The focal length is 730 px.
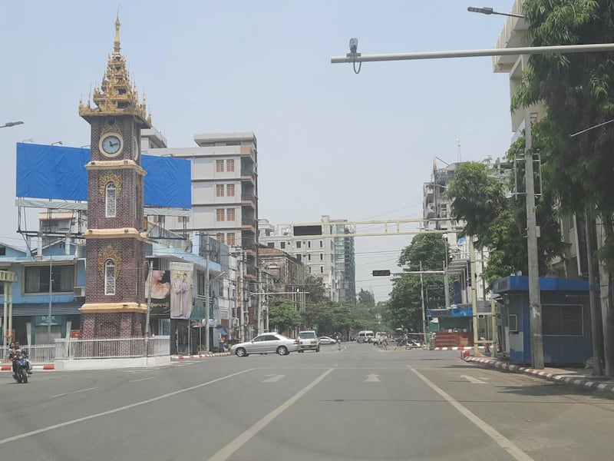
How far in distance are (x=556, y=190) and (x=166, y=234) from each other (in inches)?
2274

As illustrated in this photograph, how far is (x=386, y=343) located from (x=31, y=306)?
3169cm

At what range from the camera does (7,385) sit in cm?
2614

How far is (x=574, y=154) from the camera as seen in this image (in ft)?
54.7

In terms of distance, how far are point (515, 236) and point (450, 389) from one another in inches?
527

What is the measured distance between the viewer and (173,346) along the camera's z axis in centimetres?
6297

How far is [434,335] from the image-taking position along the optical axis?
64.0m

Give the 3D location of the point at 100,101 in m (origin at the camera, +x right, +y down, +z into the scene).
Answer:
(-12.39, -7.78, 43.75)

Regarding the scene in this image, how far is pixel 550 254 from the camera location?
3092 centimetres

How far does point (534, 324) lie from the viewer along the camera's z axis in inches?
1009

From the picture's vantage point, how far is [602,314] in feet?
71.1

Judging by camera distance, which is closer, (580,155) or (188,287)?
(580,155)

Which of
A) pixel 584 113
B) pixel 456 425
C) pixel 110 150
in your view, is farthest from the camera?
pixel 110 150

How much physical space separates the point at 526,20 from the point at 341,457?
11.7 m

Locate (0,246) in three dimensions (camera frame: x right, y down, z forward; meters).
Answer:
(-24.37, 1.25, 57.81)

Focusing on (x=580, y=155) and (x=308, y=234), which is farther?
(x=308, y=234)

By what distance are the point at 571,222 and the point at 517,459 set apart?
28.1 m

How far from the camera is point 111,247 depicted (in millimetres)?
42812

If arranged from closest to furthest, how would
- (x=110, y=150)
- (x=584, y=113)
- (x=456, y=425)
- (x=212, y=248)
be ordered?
1. (x=456, y=425)
2. (x=584, y=113)
3. (x=110, y=150)
4. (x=212, y=248)

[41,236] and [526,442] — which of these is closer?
[526,442]

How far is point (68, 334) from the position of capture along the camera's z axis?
185 feet

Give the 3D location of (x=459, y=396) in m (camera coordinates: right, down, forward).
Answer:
(3.61, 3.91, 17.22)

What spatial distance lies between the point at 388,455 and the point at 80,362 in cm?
3226
